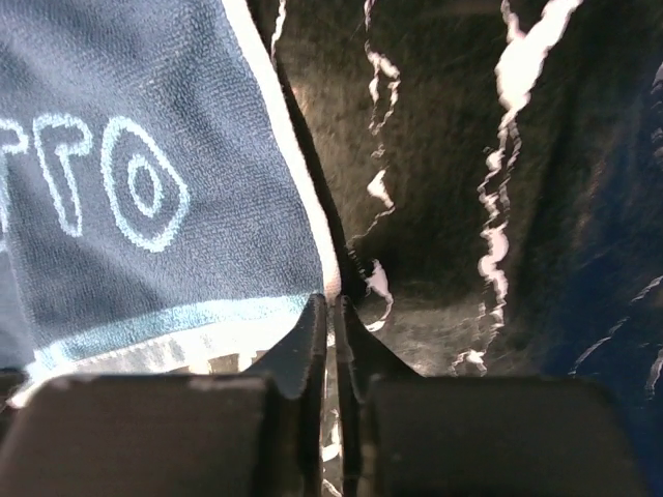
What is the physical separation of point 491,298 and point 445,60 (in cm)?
7.6

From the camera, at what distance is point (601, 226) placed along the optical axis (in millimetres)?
117

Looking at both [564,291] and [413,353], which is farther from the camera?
[413,353]

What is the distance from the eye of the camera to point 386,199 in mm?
130

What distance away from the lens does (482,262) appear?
131 mm

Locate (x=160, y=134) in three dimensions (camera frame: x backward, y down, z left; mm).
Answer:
(-139, -41, 60)

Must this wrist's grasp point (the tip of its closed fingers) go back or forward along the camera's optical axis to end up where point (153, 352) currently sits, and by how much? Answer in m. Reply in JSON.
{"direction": "forward", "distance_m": 0.034}

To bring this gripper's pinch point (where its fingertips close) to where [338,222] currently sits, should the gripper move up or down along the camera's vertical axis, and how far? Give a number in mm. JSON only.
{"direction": "up", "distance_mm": 30}

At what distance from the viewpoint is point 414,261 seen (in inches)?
5.39

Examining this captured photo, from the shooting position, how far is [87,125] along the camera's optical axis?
0.480 ft

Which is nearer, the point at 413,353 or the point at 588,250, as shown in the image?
the point at 588,250

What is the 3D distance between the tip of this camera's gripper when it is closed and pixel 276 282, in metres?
0.023

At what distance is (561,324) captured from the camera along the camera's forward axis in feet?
0.436

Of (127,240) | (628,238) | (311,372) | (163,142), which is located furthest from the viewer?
(127,240)

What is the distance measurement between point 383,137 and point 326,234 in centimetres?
3.8

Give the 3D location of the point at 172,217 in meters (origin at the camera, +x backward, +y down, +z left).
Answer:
(-0.151, -0.013, 0.061)

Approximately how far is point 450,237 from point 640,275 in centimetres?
5.7

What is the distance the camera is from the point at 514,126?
11.2 centimetres

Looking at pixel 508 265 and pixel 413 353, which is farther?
pixel 413 353

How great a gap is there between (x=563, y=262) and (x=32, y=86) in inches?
7.53

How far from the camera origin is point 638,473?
30 millimetres

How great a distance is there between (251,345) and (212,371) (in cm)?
2.6

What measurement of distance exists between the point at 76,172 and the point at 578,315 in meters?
0.189

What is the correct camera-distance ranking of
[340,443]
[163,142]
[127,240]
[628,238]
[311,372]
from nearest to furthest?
[311,372]
[628,238]
[163,142]
[127,240]
[340,443]

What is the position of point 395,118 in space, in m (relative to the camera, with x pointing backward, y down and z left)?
(-0.119, -0.039, -0.017)

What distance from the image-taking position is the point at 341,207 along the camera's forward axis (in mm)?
136

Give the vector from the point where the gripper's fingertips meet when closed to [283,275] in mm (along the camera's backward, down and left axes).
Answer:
(-3, -11, 18)
